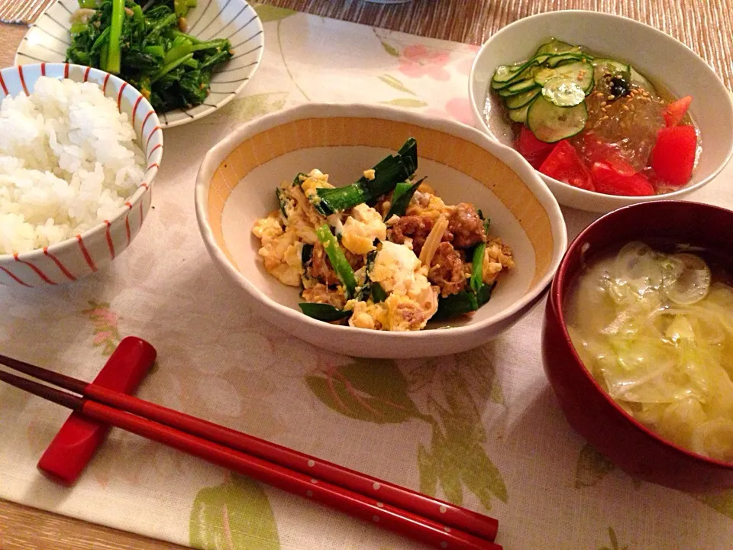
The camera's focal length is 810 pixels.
- Depth reading at the white serving bowl at x=345, y=161 in m?
- 0.399 metres
- will need to grip the sliced onion in soup at x=689, y=280, how wide is it
(Unit: m)
- 0.021 metres
- whats closer to the camera the tomato wedge at x=620, y=180 or the sliced onion in soup at x=689, y=280
- The sliced onion in soup
- Need to know how long the white serving bowl at x=345, y=161 is before moving on. (Unit: m)
- 0.170 metres
